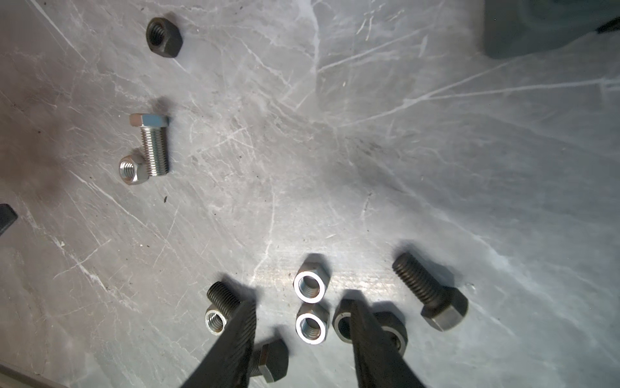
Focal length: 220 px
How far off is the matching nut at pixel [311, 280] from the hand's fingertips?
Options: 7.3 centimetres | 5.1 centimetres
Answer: 7.3 centimetres
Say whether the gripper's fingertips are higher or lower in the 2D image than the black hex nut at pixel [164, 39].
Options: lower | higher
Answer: lower
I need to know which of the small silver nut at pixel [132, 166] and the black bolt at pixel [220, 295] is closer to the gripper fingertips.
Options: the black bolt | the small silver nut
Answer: the black bolt
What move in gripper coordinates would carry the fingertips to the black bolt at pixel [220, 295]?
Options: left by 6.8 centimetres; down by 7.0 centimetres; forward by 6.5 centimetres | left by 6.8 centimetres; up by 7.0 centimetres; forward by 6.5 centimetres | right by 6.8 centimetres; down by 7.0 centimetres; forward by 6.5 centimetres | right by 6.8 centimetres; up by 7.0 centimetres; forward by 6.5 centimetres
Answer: left by 6.8 centimetres; down by 7.0 centimetres; forward by 6.5 centimetres
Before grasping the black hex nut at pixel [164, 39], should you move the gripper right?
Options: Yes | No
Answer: No
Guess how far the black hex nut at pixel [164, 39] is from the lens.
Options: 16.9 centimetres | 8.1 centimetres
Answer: 16.9 centimetres
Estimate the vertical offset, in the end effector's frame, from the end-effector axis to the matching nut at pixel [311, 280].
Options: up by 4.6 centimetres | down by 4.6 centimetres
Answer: down by 4.6 centimetres
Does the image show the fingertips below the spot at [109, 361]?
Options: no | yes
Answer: no
